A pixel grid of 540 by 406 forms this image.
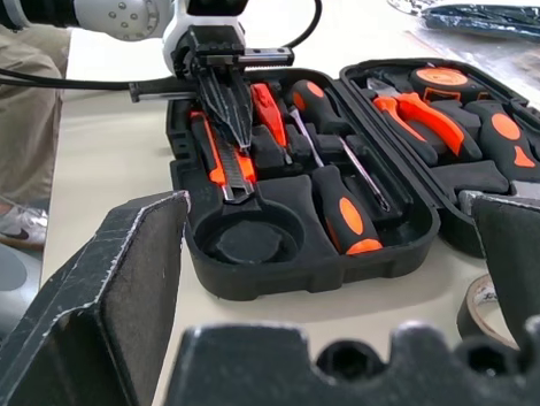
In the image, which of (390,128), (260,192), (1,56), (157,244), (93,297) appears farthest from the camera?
(1,56)

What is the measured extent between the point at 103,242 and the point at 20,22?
0.374 meters

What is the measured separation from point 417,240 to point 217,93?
0.570 feet

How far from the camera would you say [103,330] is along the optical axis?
6.1 cm

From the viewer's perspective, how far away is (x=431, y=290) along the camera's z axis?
0.247 meters

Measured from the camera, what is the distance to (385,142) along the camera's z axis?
0.321m

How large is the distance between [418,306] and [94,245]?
0.205 meters

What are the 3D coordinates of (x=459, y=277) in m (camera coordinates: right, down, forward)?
(0.107, 0.042, 0.254)

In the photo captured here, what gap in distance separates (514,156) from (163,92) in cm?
25.3

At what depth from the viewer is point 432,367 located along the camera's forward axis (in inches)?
1.80

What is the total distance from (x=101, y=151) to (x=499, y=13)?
1.685 feet

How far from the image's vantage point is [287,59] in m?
0.353

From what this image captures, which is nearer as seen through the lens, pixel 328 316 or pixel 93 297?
pixel 93 297

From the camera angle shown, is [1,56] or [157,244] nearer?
[157,244]

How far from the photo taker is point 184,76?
345mm

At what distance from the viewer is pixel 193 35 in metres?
0.323

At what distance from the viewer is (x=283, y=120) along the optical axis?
361 mm

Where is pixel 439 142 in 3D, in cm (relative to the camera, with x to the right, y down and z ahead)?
(12.7, -4.6, 33.3)

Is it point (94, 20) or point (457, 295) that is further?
point (94, 20)

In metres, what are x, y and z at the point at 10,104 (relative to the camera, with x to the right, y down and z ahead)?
(-0.651, -0.250, 1.190)

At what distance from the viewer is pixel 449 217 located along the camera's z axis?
0.842 feet

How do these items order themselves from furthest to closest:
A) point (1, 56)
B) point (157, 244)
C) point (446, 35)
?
point (1, 56) → point (446, 35) → point (157, 244)

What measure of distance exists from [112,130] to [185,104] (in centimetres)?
7.3
